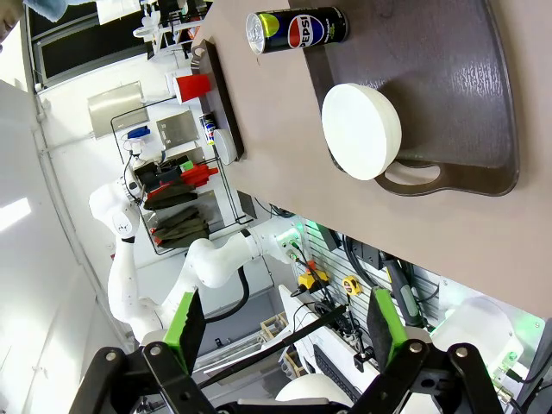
the point at (x=254, y=212) z distance from camera	4.52 metres
3D distance between the point at (x=359, y=89) and the point at (x=186, y=144)	3.68 metres
depth at the point at (x=315, y=39)	0.33 metres
the point at (x=359, y=89) depth estimate	0.30 metres
